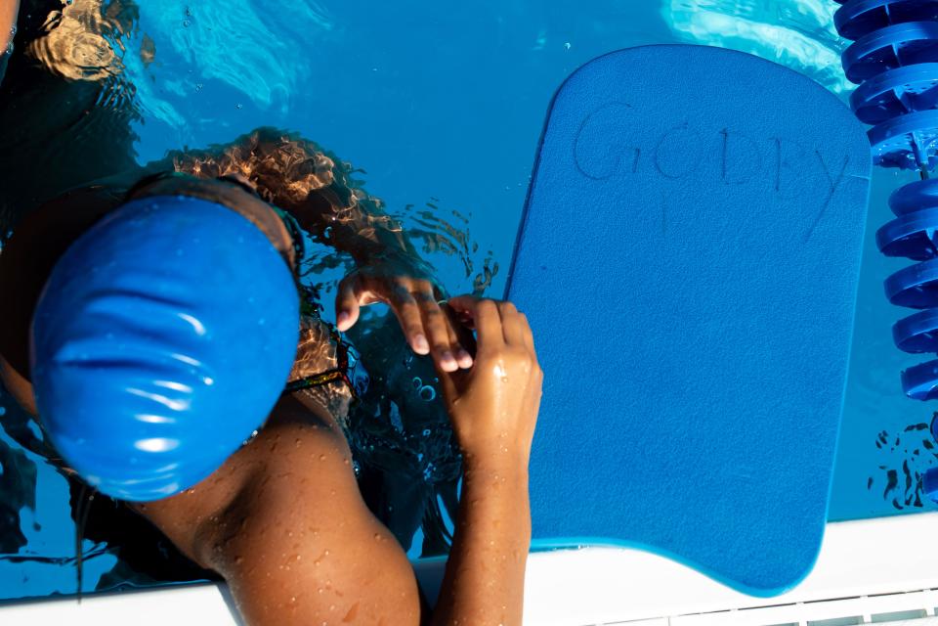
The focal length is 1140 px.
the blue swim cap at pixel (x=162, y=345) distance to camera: 681mm
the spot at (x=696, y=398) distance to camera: 988mm
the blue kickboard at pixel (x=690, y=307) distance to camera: 1020mm
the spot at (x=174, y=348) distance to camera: 683mm
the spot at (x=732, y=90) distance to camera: 1110mm
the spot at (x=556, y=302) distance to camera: 1025mm
